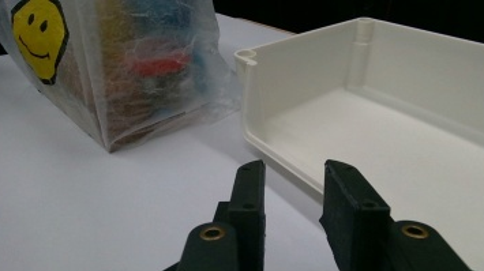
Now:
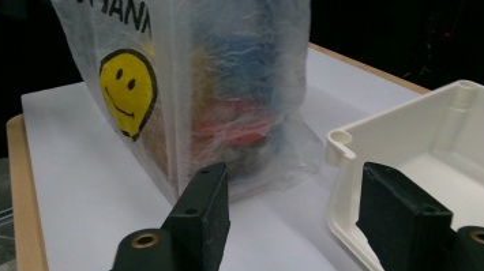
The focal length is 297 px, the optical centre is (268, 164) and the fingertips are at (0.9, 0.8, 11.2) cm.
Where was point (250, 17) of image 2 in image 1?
out of view
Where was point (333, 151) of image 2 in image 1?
[240, 65]
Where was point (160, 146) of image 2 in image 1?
[76, 77]
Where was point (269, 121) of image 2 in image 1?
[182, 49]
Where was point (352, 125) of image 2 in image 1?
[258, 47]
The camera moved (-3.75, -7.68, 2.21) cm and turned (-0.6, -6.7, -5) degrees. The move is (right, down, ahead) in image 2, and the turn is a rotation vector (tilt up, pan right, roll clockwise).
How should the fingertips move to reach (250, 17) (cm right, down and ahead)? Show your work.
In image 1: out of view, so can't triangulate
Depth ~ 19.7 cm
Right of the camera = (x - centre x) * depth / focal length = (250 - 268) * 19.7 / 297 = -1.2 cm
Down from the camera = (y - centre y) * depth / focal length = (17 - 164) * 19.7 / 297 = -9.8 cm
Offset = (right, down, depth) - fingertips = (-1.2, -9.8, 19.7) - (0.9, 0.8, 11.2) = (-2.1, -10.6, 8.5) cm
Between the fingers? no
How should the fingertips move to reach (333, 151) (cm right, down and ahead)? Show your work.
In image 1: (240, 65)
Lens distortion: small
Without the rotation = (240, 65) rotated by (0.6, 6.7, 5) degrees = (284, 61)
Disparity in y = 61 - 151 = -90 px
Pixels from centre = 61 - 164 = -103 px
Depth = (focal length * move down - pixels from centre * move ahead) / disparity = (297 * (-7.68) - (-103) * 2.21) / (-90) = (-2280.96 - (-227.63)) / (-90) = -2053.33 / (-90) = 22.8 cm
Right of the camera = (x - centre x) * depth / focal length = (333 - 268) * 22.8 / 297 = 5.0 cm
Down from the camera = (y - centre y) * depth / focal length = (151 - 164) * 22.8 / 297 = -1.0 cm
Offset = (right, down, depth) - fingertips = (5.0, -1.0, 22.8) - (0.9, 0.8, 11.2) = (4.1, -1.8, 11.6) cm
Between the fingers? no
